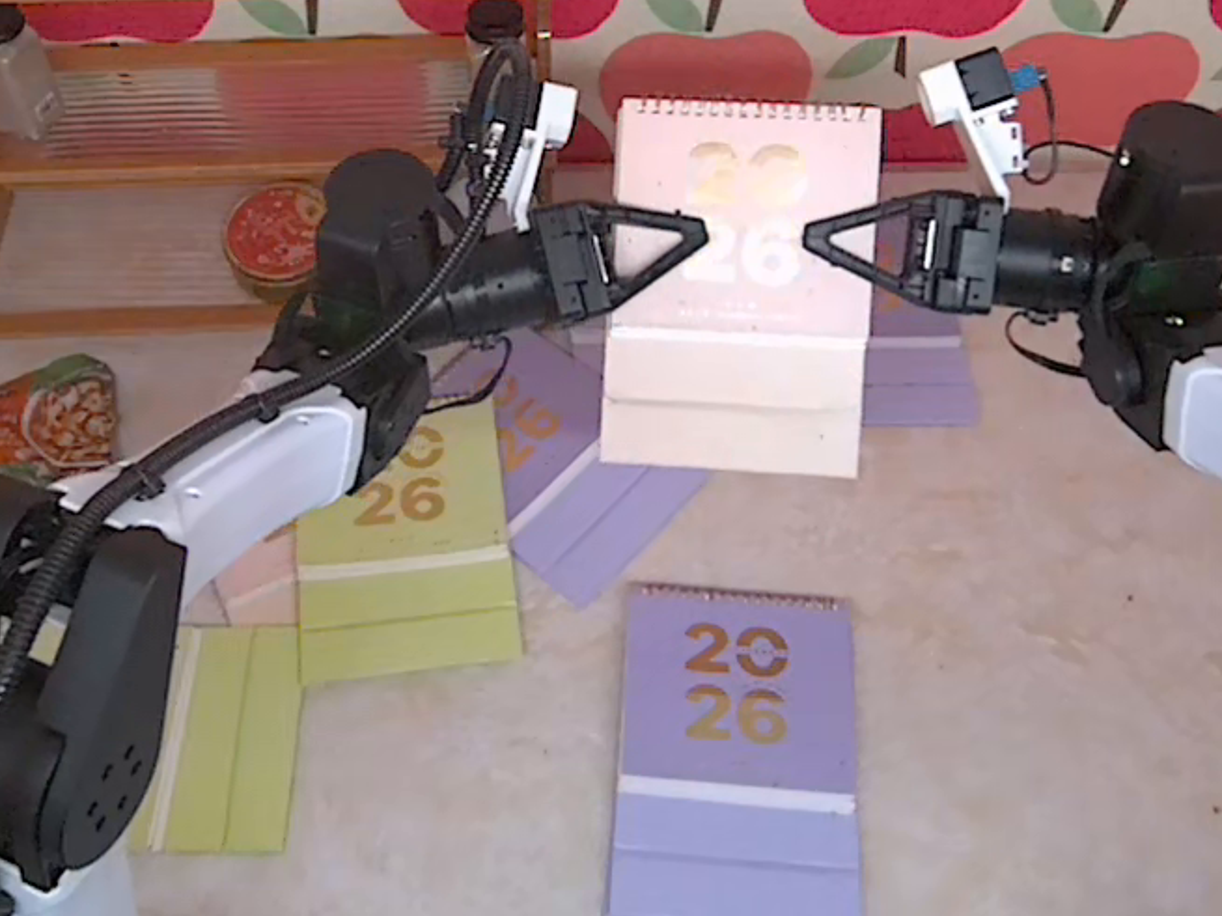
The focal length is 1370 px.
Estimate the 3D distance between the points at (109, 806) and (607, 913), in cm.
40.9
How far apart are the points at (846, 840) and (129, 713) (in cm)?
51.6
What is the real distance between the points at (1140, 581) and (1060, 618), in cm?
7.2
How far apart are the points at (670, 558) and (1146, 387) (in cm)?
39.8
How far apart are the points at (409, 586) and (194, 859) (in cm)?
22.2
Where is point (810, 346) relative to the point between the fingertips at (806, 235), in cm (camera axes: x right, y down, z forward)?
0.2, 6.4, -0.3
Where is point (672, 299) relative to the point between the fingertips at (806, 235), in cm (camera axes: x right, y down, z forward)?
-7.9, 3.7, -0.5
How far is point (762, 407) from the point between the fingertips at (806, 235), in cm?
10.3
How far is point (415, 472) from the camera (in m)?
1.006
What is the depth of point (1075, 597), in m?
0.968
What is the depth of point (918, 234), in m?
0.769
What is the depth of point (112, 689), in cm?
49.0
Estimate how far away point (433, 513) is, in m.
0.989
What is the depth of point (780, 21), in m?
1.159
